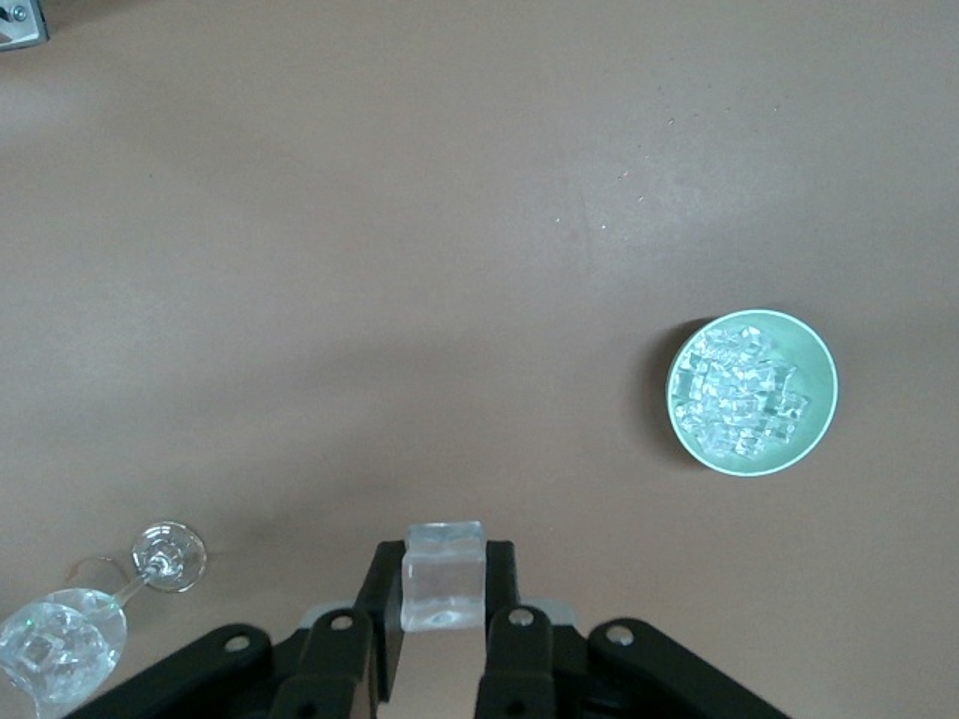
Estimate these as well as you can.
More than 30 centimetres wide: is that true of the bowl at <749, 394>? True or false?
false
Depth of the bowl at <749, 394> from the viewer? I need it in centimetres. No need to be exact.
49
